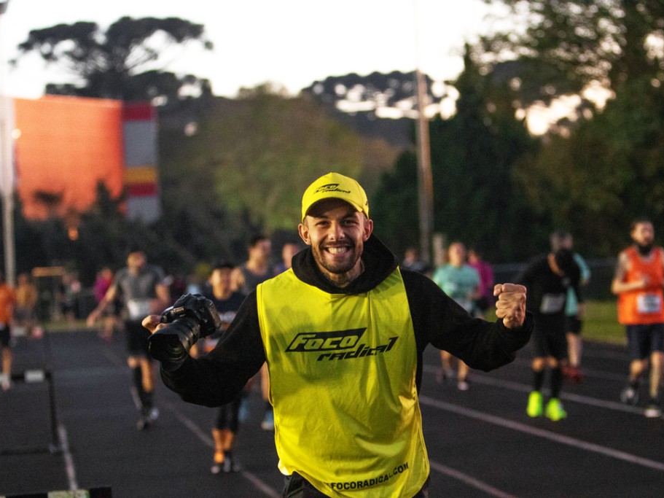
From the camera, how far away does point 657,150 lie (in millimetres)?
23335

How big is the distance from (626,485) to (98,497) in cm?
529

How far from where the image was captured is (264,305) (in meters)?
3.64

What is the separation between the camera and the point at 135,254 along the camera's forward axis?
12788 mm

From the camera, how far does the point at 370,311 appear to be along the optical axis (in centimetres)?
360

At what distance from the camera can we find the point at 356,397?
3536 mm

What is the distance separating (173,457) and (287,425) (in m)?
6.68

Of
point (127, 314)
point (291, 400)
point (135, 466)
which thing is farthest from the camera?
point (127, 314)

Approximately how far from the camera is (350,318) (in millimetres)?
3583

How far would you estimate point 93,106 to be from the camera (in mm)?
55094

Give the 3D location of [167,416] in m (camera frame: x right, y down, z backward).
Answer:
(-2.13, 2.17, -13.18)

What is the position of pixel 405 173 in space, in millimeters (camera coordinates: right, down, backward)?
(3053, -3143, -42154)

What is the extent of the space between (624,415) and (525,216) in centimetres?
2846

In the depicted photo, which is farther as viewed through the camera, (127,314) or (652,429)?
(127,314)

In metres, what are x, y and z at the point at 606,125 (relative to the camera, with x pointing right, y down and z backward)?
(7.25, -3.28, -26.84)

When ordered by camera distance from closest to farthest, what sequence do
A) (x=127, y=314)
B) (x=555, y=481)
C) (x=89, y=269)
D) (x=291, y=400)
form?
(x=291, y=400)
(x=555, y=481)
(x=127, y=314)
(x=89, y=269)

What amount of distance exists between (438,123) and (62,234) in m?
18.8

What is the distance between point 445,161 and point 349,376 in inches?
1426

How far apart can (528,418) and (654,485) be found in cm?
383

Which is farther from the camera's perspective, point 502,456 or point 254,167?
point 254,167

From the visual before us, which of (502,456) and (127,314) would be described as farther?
(127,314)

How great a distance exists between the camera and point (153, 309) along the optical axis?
12574mm

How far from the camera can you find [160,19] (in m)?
79.9
